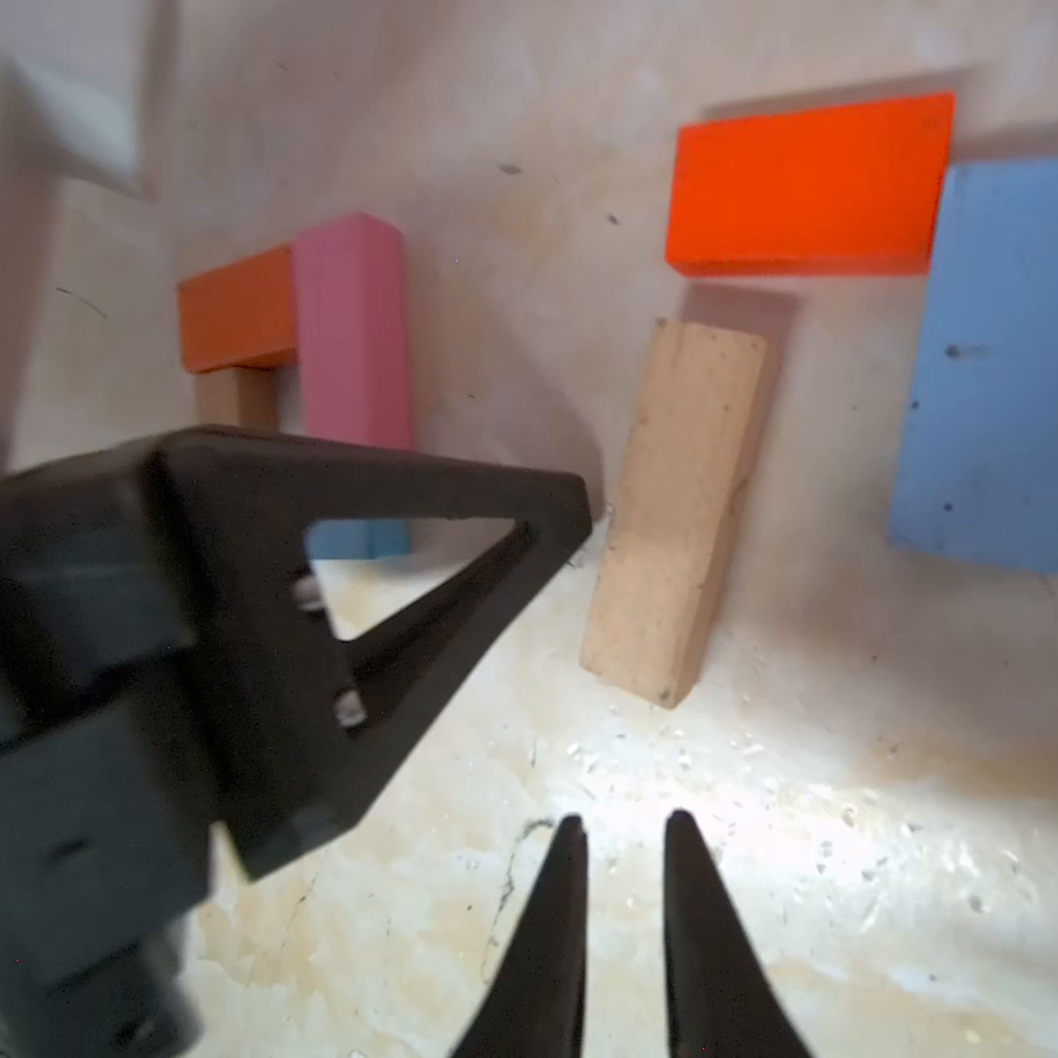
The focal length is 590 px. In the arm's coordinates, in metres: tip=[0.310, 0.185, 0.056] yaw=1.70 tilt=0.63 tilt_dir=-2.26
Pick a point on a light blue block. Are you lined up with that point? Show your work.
Light blue block: at (1027, 368)
Where the gripper would land if lowered vertically: (708, 749)
Gap right in the picture ~ 0.058 m
Gap up in the picture ~ 0.074 m
Picture right, in the arm's axes = (cos(yaw), sin(yaw)) = (cos(1.70), sin(1.70)) = (-0.129, 0.992)
Picture up, in the arm's axes = (-sin(yaw), cos(yaw)) = (-0.992, -0.129)
Move = gap right * picture right + gap up * picture up = 0.058 * (-0.129, 0.992) + 0.074 * (-0.992, -0.129) = (-0.081, 0.048) m
Target = tip + move = (0.310, 0.185) + (-0.081, 0.048) = (0.229, 0.233) m
Length of the move = sqrt((-0.081)**2 + 0.048**2) = 0.094 m
Lined up (within 0.02 m)? 0.094 >= 0.02, so no
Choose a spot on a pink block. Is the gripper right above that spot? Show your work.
Pink block: at (353, 337)
Where the gripper would land if lowered vertically: (708, 749)
Gap right in the picture ~ -0.096 m
Gap up in the picture ~ 0.095 m
Picture right, in the arm's axes = (cos(yaw), sin(yaw)) = (cos(1.70), sin(1.70)) = (-0.129, 0.992)
Picture up, in the arm's axes = (-sin(yaw), cos(yaw)) = (-0.992, -0.129)
Move = gap right * picture right + gap up * picture up = -0.096 * (-0.129, 0.992) + 0.095 * (-0.992, -0.129) = (-0.082, -0.107) m
Target = tip + move = (0.310, 0.185) + (-0.082, -0.107) = (0.228, 0.078) m
Length of the move = sqrt((-0.082)**2 + (-0.107)**2) = 0.135 m
Lined up (within 0.02 m)? 0.135 >= 0.02, so no
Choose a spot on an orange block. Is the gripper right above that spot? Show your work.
Orange block: at (811, 187)
Where the gripper would land if lowered vertically: (708, 749)
Gap right in the picture ~ 0.024 m
Gap up in the picture ~ 0.108 m
Picture right, in the arm's axes = (cos(yaw), sin(yaw)) = (cos(1.70), sin(1.70)) = (-0.129, 0.992)
Picture up, in the arm's axes = (-sin(yaw), cos(yaw)) = (-0.992, -0.129)
Move = gap right * picture right + gap up * picture up = 0.024 * (-0.129, 0.992) + 0.108 * (-0.992, -0.129) = (-0.110, 0.010) m
Target = tip + move = (0.310, 0.185) + (-0.110, 0.010) = (0.200, 0.195) m
Length of the move = sqrt((-0.110)**2 + 0.010**2) = 0.110 m
Lined up (within 0.02 m)? 0.110 >= 0.02, so no
